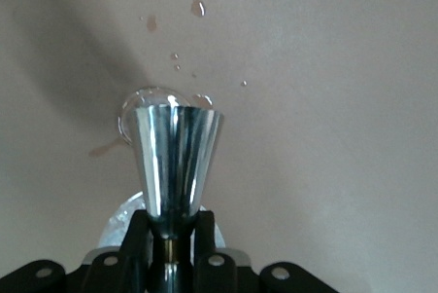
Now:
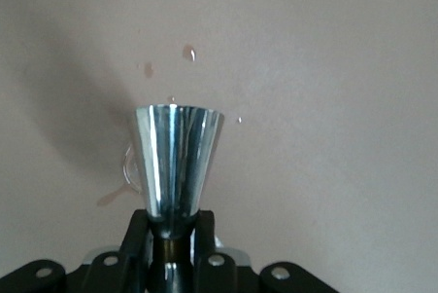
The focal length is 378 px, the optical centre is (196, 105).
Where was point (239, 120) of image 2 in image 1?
[244, 83]
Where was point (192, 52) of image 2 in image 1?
[202, 7]
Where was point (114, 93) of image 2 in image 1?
[112, 46]
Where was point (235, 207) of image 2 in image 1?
[229, 167]
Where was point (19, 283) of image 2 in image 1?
on the gripper
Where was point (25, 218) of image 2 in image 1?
[16, 163]
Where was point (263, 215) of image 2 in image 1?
[257, 176]
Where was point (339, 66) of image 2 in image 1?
[358, 36]
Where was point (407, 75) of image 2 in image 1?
[428, 51]
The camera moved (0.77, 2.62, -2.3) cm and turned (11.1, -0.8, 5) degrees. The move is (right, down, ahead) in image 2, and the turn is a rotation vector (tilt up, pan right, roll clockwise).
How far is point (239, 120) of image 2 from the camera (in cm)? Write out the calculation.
In image 1: (244, 83)
Lens distortion: small
With the camera's turn undone = (244, 83) rotated by (-11.1, 0.8, -5) degrees = (251, 152)
Disparity in y = 152 - 120 = 32 px
Pixels from centre = 152 - 105 = 47 px
Depth = (focal length · move down - pixels from centre · move ahead) / disparity = (378 · 2.62 - 47 · (-2.3)) / 32 = (990.36 - (-108.1)) / 32 = 1098.46 / 32 = 34.3 cm
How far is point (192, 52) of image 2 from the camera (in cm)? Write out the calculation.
In image 1: (202, 7)
Lens distortion: small
With the camera's turn undone = (202, 7) rotated by (-11.1, 0.8, -5) degrees = (202, 82)
Disparity in y = 82 - 52 = 30 px
Pixels from centre = 82 - 105 = -23 px
Depth = (focal length · move down - pixels from centre · move ahead) / disparity = (378 · 2.62 - (-23) · (-2.3)) / 30 = (990.36 - 52.9) / 30 = 937.46 / 30 = 31.2 cm
